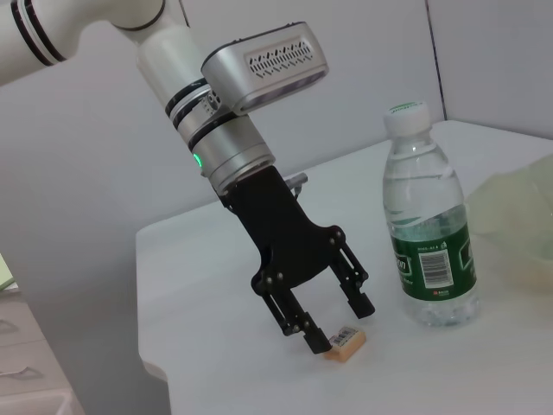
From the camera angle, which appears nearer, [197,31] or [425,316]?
[425,316]

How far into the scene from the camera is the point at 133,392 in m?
0.974

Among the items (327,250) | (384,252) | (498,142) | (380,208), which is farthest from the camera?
(498,142)

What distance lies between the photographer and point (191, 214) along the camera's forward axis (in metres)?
0.875

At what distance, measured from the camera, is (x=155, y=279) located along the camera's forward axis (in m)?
0.671

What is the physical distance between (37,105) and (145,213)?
23.2 centimetres

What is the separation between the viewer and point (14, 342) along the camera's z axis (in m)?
1.362

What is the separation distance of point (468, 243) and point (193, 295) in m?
0.322

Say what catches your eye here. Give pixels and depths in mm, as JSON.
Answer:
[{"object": "small eraser", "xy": [348, 341], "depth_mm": 422}]

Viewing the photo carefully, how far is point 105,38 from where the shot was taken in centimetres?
79.9

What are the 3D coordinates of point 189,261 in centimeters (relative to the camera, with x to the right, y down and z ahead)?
(-12.3, 7.0, 69.5)

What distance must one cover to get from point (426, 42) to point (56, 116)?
63.0cm

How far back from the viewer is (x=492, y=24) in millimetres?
783

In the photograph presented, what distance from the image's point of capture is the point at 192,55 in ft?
1.336

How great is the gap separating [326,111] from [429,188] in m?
0.563

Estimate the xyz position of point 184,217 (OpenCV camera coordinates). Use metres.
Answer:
(-0.164, 0.015, 0.875)

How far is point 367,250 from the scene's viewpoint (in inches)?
23.23

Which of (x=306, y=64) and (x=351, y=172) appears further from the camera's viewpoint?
(x=351, y=172)
